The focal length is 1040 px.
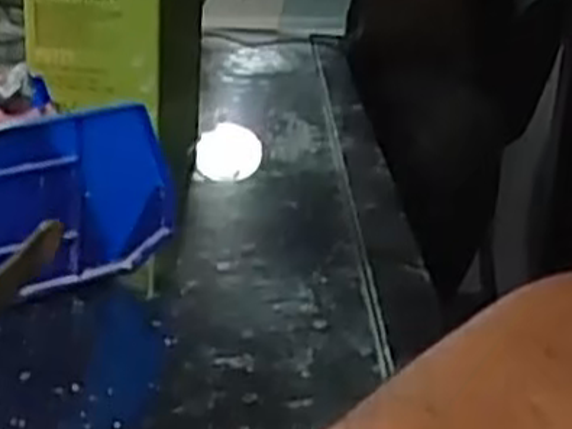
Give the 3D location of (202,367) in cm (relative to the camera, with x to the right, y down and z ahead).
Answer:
(-3.4, 6.3, 42.5)

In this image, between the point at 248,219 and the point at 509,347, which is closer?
the point at 509,347

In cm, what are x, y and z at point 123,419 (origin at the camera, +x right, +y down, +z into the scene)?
(-6.0, 7.6, 37.9)

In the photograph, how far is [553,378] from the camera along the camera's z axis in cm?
27.6

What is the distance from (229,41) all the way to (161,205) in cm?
89.9

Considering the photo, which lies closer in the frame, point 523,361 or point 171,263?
point 523,361

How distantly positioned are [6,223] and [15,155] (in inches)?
1.26

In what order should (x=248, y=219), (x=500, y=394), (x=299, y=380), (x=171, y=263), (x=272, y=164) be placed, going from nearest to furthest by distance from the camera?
(x=500, y=394), (x=299, y=380), (x=171, y=263), (x=248, y=219), (x=272, y=164)

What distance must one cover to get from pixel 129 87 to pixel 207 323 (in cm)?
29.6

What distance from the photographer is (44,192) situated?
0.476 meters

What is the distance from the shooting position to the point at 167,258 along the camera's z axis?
1.754ft

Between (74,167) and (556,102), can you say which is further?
(556,102)

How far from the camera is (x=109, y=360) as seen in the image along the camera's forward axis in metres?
0.422

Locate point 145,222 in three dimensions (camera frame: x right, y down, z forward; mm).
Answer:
(-71, 4, 528)

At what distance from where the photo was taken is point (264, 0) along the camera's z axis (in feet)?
4.861

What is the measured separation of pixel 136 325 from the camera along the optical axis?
0.462 meters

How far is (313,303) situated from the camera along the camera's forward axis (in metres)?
0.497

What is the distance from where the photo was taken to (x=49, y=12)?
718 mm

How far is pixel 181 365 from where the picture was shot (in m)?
0.426

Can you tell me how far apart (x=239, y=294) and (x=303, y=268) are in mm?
46

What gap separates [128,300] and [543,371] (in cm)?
25.4

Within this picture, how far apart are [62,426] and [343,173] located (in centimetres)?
40.0

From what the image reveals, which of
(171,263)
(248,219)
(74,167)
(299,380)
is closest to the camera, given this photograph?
(299,380)
